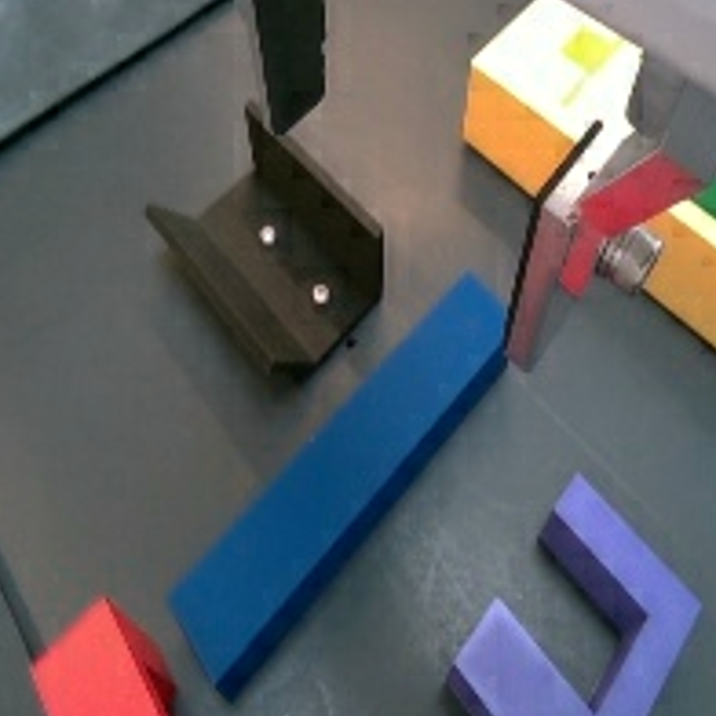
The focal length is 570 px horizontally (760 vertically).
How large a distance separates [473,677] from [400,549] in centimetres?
6.5

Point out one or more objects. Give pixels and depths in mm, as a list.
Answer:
- fixture (283, 264): 364 mm

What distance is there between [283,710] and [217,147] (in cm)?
28.8

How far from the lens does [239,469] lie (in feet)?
1.03

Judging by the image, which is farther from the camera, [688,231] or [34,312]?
[34,312]

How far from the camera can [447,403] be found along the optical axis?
28.8 cm

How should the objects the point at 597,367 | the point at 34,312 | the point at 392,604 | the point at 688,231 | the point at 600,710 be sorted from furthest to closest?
the point at 34,312 → the point at 597,367 → the point at 688,231 → the point at 392,604 → the point at 600,710

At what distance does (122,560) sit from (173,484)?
0.04 meters

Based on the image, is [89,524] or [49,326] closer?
[89,524]

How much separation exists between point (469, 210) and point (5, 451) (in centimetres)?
30.4

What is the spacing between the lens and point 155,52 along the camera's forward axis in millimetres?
462

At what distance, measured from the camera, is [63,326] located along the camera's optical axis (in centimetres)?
35.4

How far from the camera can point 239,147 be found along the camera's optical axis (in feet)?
1.36

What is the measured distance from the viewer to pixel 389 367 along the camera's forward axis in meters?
0.30

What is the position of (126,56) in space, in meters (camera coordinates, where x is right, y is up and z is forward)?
(-0.187, 0.182, 0.452)

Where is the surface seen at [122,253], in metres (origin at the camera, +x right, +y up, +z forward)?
(-0.156, 0.052, 0.377)

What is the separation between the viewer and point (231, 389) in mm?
335

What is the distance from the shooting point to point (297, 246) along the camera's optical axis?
36.9 cm
